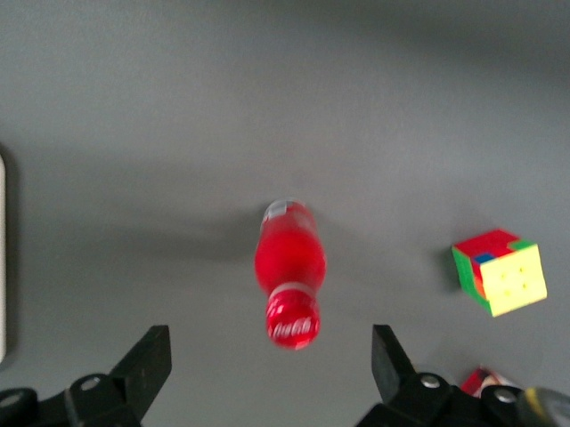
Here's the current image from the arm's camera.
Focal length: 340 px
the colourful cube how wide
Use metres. about 0.084 metres
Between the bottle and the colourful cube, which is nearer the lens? the bottle
